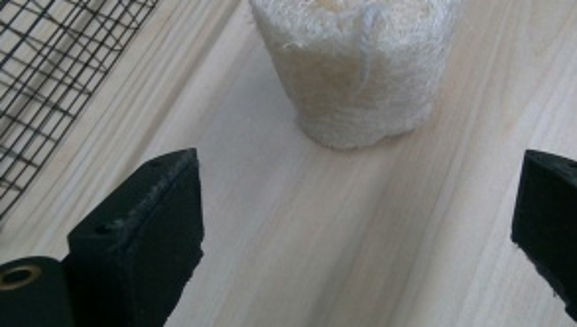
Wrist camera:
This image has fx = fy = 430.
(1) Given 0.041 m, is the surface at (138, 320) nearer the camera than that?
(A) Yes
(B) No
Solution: (B) No
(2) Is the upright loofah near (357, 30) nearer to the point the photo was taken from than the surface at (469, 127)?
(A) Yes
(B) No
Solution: (A) Yes
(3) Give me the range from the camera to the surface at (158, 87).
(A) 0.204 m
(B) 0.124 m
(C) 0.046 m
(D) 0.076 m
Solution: (A) 0.204 m
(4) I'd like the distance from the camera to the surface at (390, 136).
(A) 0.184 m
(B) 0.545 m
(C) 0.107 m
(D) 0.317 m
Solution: (A) 0.184 m
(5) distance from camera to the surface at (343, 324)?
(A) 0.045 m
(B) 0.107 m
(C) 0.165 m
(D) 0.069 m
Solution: (C) 0.165 m
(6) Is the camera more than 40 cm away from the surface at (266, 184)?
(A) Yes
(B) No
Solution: (B) No
